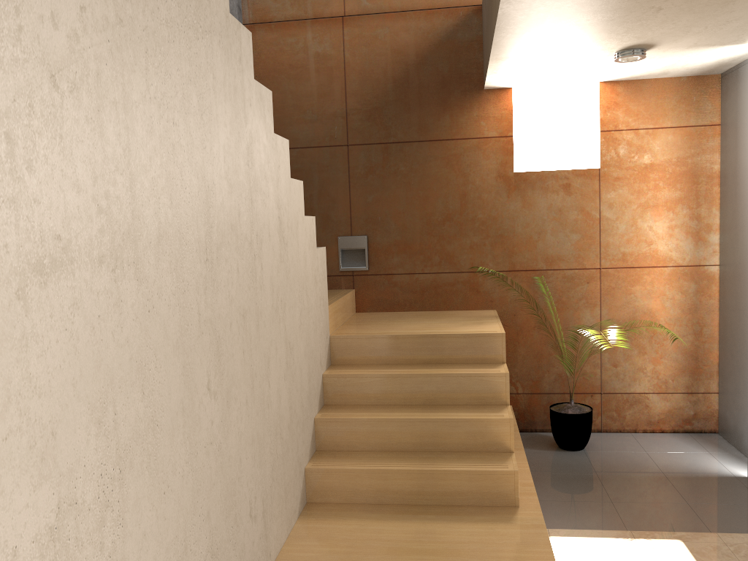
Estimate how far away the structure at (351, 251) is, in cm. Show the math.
Edges: (353, 235), (353, 271)
Actual size: about 26.8 cm
Size in pixels = 271 - 235 = 36 px
Focal length: about 650 px
Depth = focal length * actual size / size in pixels = 650 * 26.8 / 36 = 483.9 cm
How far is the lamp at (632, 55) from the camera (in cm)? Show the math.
Edges: (614, 57), (646, 53)
Actual size: about 18.8 cm
Size in pixels = sqrt((646 - 614)^2 + (57 - 53)^2) = 32 px
Depth = focal length * actual size / size in pixels = 650 * 18.8 / 32 = 381.9 cm
